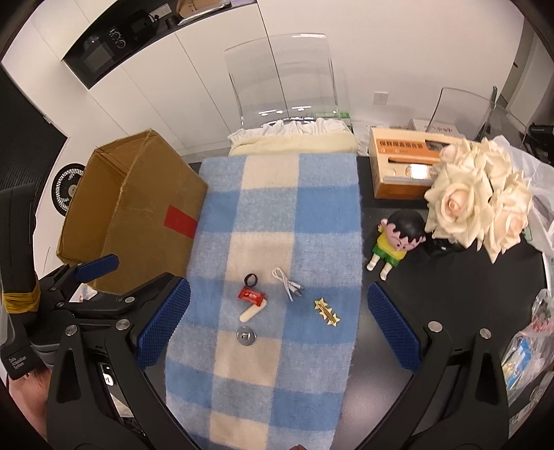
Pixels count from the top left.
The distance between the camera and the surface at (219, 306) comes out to 38.9 cm.
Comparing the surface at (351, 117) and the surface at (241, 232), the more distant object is the surface at (351, 117).
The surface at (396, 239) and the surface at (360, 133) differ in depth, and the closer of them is the surface at (396, 239).
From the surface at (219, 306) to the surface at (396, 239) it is 34.5 cm.
